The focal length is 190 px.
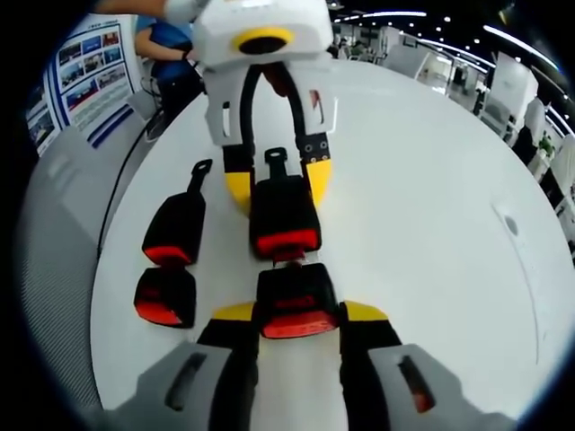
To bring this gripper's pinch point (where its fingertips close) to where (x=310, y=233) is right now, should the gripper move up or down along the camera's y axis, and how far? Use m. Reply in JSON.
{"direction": "up", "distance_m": 0.053}

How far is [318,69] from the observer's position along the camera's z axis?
0.334ft

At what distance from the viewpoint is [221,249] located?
158 mm

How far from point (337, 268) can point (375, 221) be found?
6.2 centimetres

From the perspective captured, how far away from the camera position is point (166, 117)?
0.742 m

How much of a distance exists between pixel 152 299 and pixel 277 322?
93 millimetres

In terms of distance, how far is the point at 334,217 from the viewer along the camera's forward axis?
17.3 centimetres

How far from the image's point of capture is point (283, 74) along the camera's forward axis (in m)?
0.107

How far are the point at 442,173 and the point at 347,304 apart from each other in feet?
0.804

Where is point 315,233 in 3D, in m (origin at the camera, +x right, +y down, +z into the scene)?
(0.015, 0.010, 0.135)

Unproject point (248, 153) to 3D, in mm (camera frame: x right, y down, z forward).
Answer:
(-36, -51, 138)

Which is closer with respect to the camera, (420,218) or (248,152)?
(248,152)

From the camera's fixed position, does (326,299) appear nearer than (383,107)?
Yes

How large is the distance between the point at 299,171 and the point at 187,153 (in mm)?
197

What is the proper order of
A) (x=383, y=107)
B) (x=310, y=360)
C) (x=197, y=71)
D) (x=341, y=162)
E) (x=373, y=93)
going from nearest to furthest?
(x=310, y=360) → (x=341, y=162) → (x=383, y=107) → (x=373, y=93) → (x=197, y=71)

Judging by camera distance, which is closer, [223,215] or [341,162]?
[223,215]

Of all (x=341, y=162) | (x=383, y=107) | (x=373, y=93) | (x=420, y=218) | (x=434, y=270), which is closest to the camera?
(x=434, y=270)

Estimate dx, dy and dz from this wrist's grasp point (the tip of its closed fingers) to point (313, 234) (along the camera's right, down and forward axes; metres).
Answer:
(0.009, -0.051, 0.009)

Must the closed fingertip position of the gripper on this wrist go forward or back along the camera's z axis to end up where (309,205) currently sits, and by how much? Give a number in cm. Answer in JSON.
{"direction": "forward", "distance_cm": 2.0}

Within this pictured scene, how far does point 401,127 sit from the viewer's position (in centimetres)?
28.9

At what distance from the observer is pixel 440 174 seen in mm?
208

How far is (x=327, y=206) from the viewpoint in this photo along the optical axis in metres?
0.181

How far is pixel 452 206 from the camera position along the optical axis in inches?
6.86

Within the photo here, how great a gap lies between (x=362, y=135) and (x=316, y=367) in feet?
0.982

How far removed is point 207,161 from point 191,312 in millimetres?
199

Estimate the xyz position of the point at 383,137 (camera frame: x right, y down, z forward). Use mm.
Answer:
(141, -132, 260)

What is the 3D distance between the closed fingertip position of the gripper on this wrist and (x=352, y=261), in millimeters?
55
